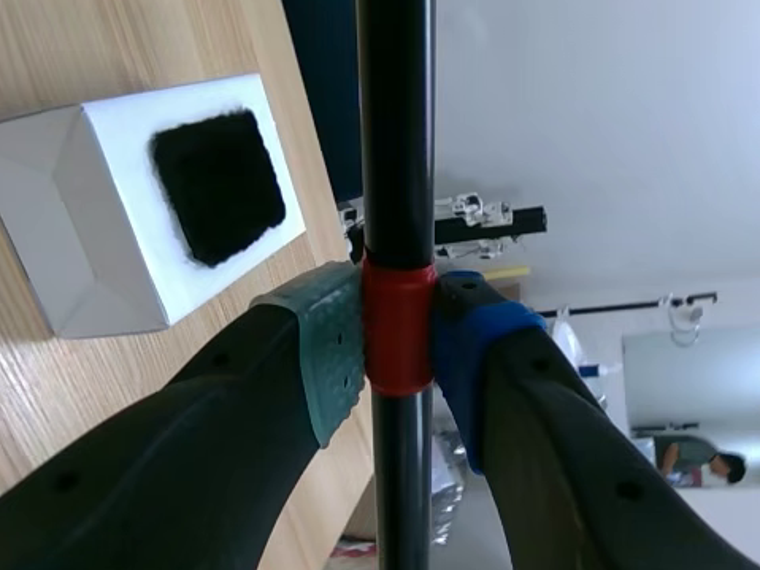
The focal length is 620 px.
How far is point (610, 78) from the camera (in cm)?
156.4
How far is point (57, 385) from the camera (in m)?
0.337
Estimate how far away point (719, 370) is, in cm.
239.2
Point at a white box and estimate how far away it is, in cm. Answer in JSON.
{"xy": [69, 173], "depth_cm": 29.2}
